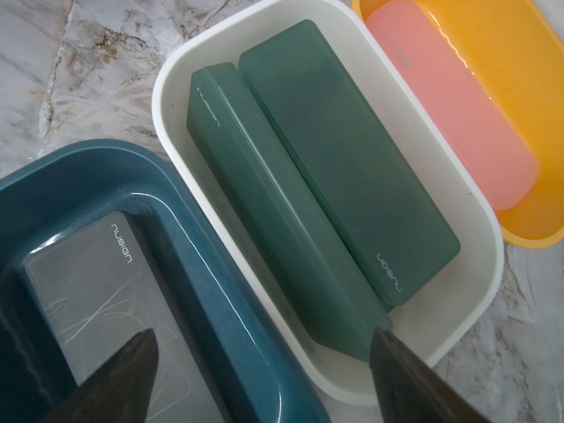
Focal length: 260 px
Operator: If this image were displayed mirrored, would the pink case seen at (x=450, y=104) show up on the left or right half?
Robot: left
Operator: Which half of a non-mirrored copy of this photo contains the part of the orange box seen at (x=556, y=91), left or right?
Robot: right
